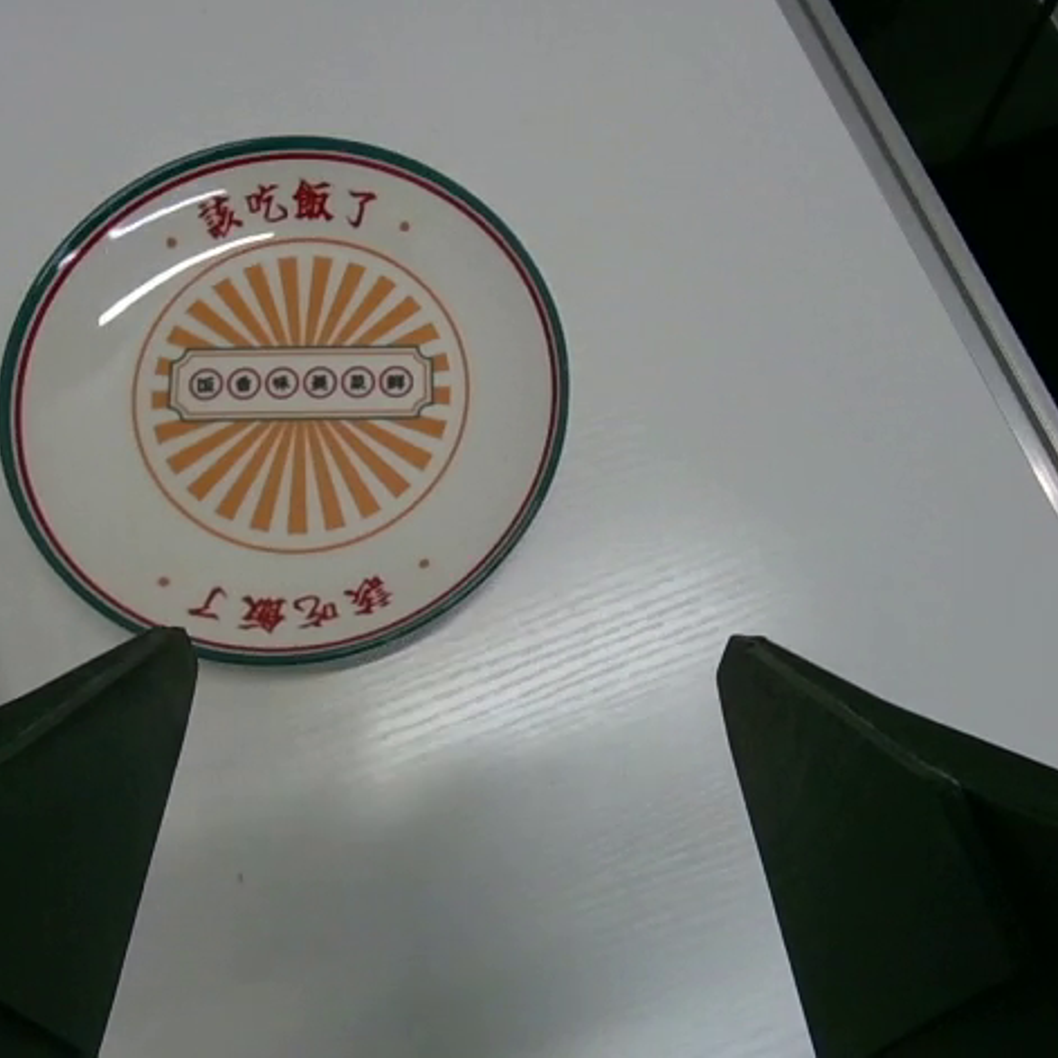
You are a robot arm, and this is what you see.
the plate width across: 203 millimeters
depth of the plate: 331 millimeters
